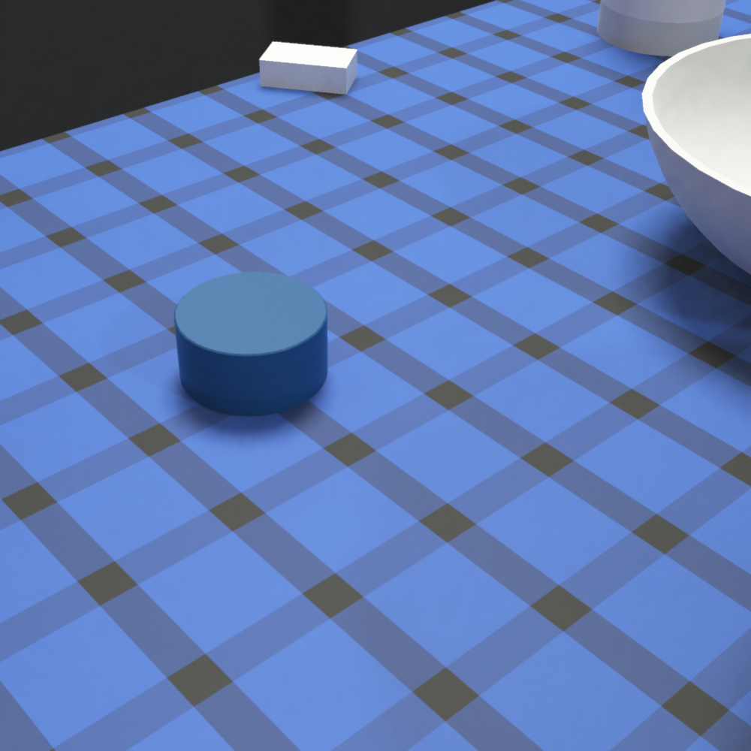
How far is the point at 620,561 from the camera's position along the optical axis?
0.27 m

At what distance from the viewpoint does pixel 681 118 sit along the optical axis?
1.281ft

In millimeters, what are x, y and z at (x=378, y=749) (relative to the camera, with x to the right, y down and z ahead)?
(1, 72, 228)

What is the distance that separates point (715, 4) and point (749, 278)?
0.20m

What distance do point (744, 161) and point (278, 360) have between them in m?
0.20

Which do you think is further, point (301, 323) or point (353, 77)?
point (353, 77)

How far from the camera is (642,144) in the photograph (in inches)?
17.69

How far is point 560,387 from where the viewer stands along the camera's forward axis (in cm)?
32.3

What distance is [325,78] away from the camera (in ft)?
1.58

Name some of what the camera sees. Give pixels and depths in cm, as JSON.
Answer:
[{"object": "block", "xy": [308, 67], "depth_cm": 47.9}]

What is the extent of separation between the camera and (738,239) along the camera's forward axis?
0.33 m

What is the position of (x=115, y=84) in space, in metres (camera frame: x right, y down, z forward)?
(-0.151, -0.168, 0.680)

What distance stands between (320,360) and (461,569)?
76 mm

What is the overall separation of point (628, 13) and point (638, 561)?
326 mm

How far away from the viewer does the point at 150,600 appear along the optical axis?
0.845ft

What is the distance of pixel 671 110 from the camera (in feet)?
1.26

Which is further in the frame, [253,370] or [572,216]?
[572,216]

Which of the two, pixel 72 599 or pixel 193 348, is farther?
pixel 193 348
